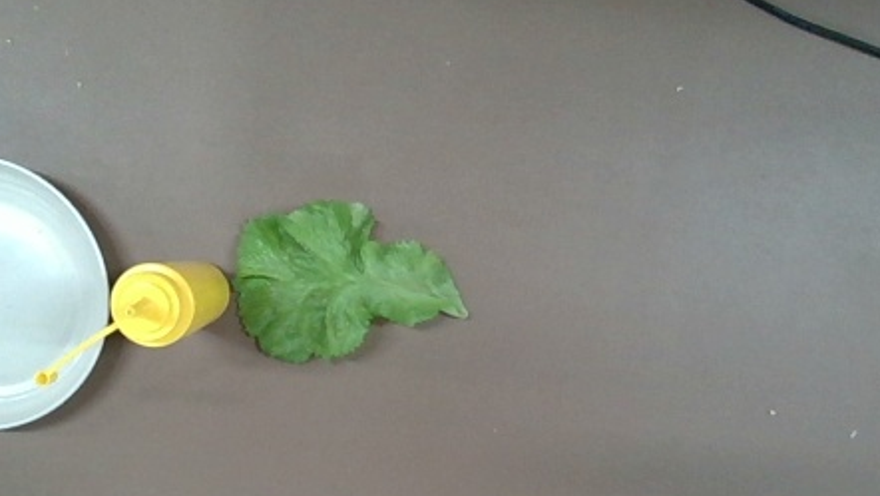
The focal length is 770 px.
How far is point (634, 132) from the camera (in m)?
0.55
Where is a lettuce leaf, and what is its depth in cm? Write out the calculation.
Pixel: (317, 279)
Edge pixels: (239, 306), (425, 247)
Size in the image = √((425 - 239)² + (306 - 247)²) = 195 px
Actual size ≈ 14.2 cm
Distance = focal length × actual size / size in the image = 770 × 14.2 / 195 = 56.1 cm
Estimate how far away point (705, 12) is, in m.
0.54
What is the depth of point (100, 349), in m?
0.56
